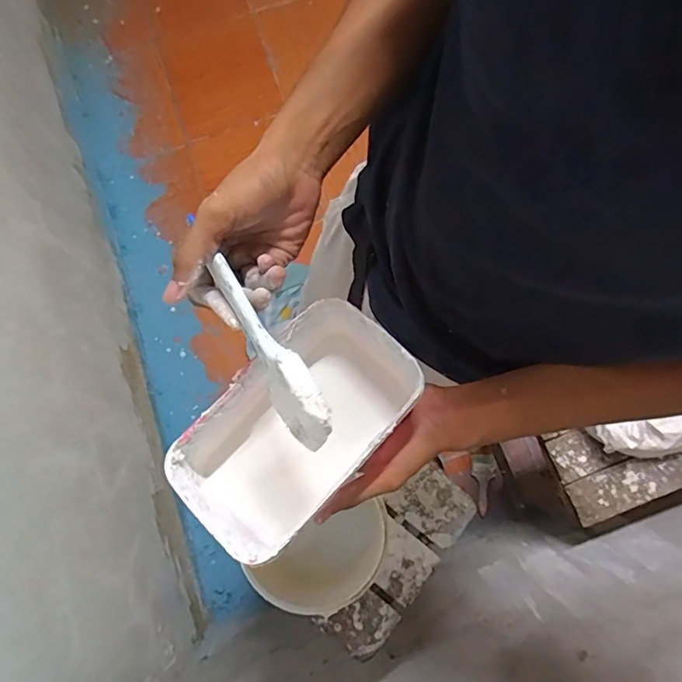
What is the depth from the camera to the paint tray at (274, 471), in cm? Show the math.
Edges: (389, 334), (206, 530)
Actual span parallel to the image plane ≈ 20.6 cm
Span in the image = √((389 − 206)² + (530 − 334)²) = 268 px
Focal length ≈ 520 px
Distance = focal length × actual span / span in the image = 520 × 20.6 / 268 = 40.0 cm
